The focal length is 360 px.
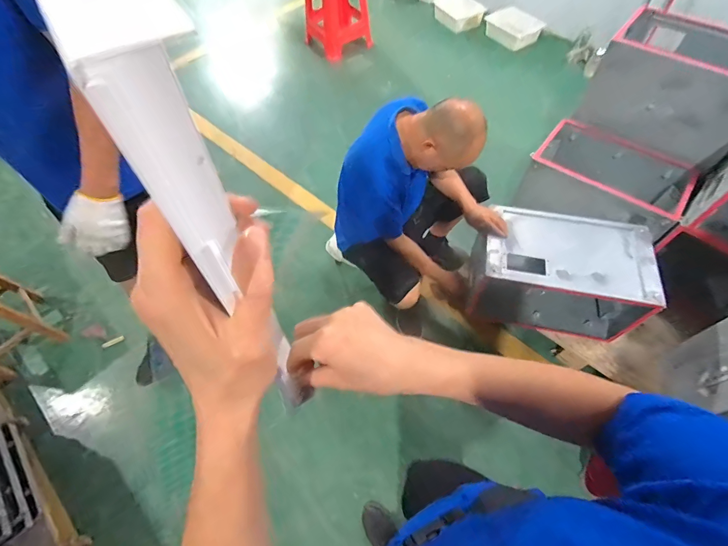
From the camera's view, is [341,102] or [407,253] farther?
[341,102]

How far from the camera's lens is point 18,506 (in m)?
1.10

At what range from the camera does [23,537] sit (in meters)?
1.11

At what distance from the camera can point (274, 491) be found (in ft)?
3.96

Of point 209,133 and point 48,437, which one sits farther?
point 209,133

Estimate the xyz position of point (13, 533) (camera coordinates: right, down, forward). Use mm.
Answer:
(-1035, 770, 1064)

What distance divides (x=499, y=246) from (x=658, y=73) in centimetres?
78.2

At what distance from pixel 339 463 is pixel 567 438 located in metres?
1.12

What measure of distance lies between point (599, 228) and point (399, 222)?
65.8cm

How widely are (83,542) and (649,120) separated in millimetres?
2410

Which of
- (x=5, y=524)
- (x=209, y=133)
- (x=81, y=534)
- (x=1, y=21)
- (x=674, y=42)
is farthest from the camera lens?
(x=209, y=133)

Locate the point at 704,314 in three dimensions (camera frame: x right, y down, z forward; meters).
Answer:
(1.373, 0.169, 1.450)

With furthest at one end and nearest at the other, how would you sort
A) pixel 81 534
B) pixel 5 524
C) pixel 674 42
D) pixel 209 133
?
pixel 209 133
pixel 674 42
pixel 81 534
pixel 5 524

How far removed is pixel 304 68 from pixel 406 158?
167.4cm

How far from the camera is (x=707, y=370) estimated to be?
3.558 feet

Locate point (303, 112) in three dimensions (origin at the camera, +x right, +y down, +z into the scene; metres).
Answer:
(-0.394, -1.051, 2.351)

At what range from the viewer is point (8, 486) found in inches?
44.43

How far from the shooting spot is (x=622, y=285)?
3.705ft

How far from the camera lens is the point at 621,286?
1.13m

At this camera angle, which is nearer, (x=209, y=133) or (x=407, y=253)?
(x=407, y=253)

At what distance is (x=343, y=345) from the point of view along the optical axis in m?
0.30

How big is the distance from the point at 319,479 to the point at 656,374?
118.4cm

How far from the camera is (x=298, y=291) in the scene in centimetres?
168.7
